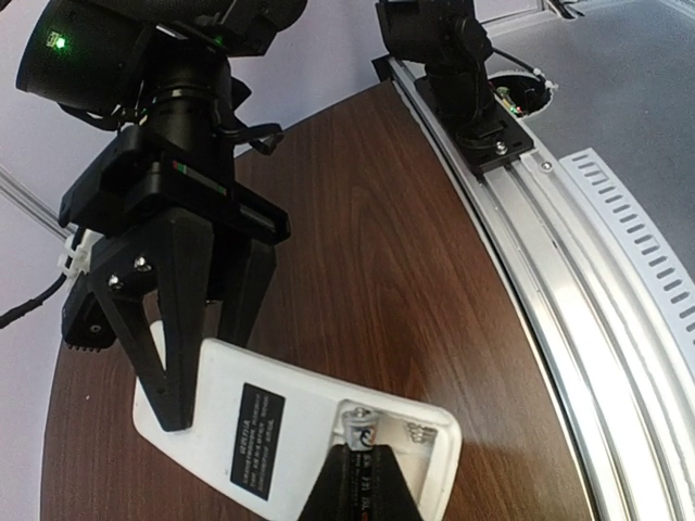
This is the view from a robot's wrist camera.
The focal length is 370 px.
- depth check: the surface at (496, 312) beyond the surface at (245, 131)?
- Yes
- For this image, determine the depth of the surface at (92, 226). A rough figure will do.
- 117 mm
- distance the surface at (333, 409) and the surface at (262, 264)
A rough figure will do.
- 78 mm
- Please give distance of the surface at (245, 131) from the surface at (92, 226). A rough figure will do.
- 81 mm
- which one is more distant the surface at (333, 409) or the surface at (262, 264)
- The surface at (262, 264)
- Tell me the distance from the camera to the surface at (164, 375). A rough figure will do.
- 120 mm
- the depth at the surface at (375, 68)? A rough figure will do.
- 505 mm
